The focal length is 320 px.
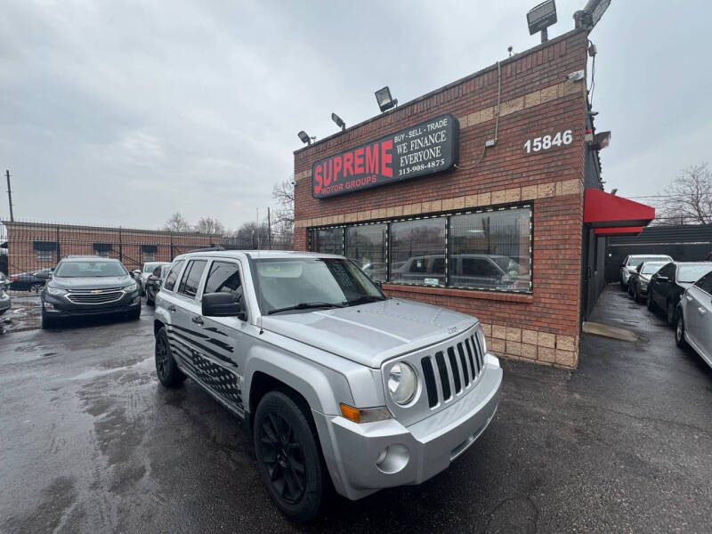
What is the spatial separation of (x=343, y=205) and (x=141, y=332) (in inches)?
225

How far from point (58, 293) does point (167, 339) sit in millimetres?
5669

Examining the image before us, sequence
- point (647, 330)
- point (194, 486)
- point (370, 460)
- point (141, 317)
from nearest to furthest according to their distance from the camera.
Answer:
1. point (370, 460)
2. point (194, 486)
3. point (647, 330)
4. point (141, 317)

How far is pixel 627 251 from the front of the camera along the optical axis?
66.0ft

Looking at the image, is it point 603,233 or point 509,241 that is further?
point 603,233

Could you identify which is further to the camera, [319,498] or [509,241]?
[509,241]

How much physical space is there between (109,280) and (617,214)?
11465mm

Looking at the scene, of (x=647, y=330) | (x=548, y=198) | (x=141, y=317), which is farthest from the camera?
(x=141, y=317)

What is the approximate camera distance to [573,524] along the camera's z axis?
2.08 m

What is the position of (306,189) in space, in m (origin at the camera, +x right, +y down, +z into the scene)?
(-1.48, -2.33, 9.55)

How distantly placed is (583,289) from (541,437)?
492 centimetres

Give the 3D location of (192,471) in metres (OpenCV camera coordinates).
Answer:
(-1.34, 1.67, 2.62)

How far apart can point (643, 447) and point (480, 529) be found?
209 centimetres

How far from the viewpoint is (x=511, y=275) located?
5.61 meters

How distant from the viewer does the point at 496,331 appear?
5645 millimetres

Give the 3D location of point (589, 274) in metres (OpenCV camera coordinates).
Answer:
(6.00, 0.19, 8.21)

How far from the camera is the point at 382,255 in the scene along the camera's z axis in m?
7.67

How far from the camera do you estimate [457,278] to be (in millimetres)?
6309

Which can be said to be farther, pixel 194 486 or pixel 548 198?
pixel 548 198

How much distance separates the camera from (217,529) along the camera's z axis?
6.73ft

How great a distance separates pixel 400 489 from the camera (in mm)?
2422

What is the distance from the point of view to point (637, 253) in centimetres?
1983

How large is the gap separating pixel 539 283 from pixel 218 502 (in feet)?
16.7
